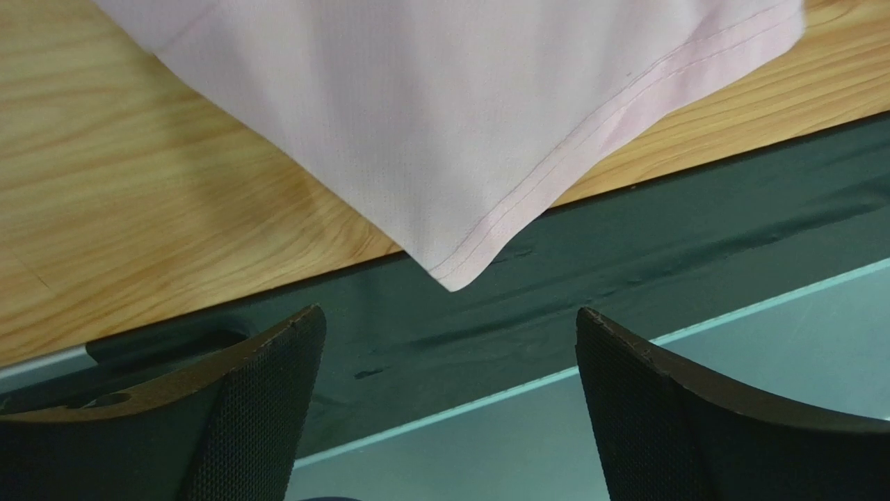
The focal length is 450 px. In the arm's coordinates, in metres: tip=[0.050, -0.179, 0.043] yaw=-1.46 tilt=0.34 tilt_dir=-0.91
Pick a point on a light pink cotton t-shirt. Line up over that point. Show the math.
Light pink cotton t-shirt: at (446, 105)
Where the gripper would land: (420, 238)
Gap right in the picture ≈ 0.011 m
Gap up in the picture ≈ 0.053 m
Picture right, in the arm's axes = (cos(yaw), sin(yaw)) = (cos(-1.46), sin(-1.46)) = (0.111, -0.994)
Picture up, in the arm's axes = (-sin(yaw), cos(yaw)) = (0.994, 0.111)
Move = gap right × picture right + gap up × picture up = 0.011 × (0.111, -0.994) + 0.053 × (0.994, 0.111) = (0.054, -0.005) m
New position = tip + move = (0.050, -0.179) + (0.054, -0.005) = (0.104, -0.184) m
Length of the move = √(0.054² + (-0.005)²) = 0.054 m
Lined up to begin with (within 0.02 m)? 0.054 ≥ 0.02, so no
